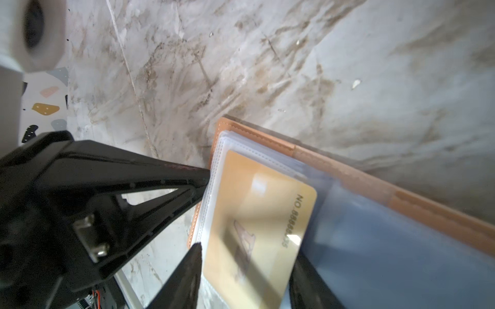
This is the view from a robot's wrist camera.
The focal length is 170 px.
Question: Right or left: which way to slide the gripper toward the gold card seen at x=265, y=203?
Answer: right

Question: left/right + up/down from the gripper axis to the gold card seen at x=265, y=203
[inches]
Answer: right 0.4; up 1.0

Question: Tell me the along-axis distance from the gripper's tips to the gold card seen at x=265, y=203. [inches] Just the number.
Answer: 0.3

